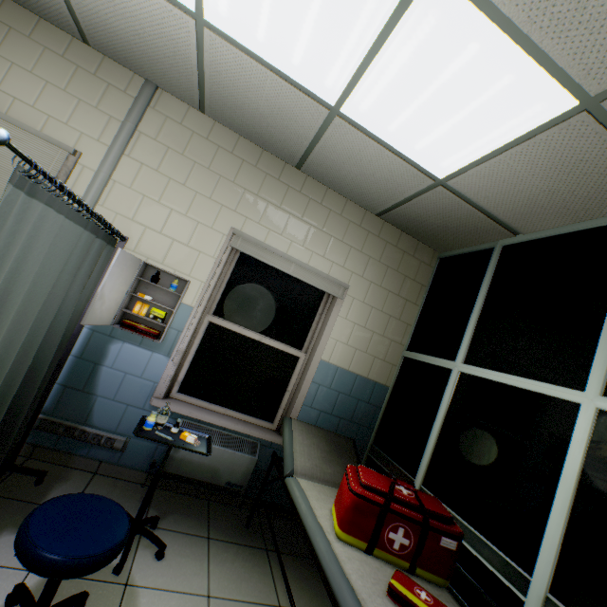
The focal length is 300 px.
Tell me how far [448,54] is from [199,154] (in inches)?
85.0

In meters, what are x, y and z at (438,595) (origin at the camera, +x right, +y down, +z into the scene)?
(0.72, 1.55, 1.61)

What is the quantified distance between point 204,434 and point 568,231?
3.19m

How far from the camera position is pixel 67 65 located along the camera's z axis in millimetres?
2537

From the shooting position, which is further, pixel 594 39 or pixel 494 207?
pixel 494 207

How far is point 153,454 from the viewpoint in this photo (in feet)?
8.93

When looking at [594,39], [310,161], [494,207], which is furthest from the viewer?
[310,161]

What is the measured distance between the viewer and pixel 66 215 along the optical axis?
4.68 ft

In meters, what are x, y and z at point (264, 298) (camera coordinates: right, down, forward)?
(-0.42, -0.06, 3.20)

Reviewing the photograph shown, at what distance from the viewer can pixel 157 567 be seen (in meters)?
1.96

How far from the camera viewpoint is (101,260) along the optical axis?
2.11 m

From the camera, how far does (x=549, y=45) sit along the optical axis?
1.33m

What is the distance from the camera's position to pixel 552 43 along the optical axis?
132cm

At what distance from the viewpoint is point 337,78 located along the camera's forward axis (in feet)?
6.26

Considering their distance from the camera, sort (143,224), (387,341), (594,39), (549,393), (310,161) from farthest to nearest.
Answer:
(387,341) > (310,161) > (143,224) > (549,393) > (594,39)

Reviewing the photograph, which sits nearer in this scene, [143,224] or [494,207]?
[494,207]

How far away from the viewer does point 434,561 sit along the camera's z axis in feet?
5.51

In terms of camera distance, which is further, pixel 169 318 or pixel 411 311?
pixel 411 311

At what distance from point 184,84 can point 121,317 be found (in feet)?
6.69

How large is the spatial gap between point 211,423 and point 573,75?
11.1 ft

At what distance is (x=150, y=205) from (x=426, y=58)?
235 cm

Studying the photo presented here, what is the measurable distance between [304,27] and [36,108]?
2.32 metres

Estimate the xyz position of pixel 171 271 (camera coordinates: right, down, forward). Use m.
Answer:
(-1.21, -0.29, 2.77)
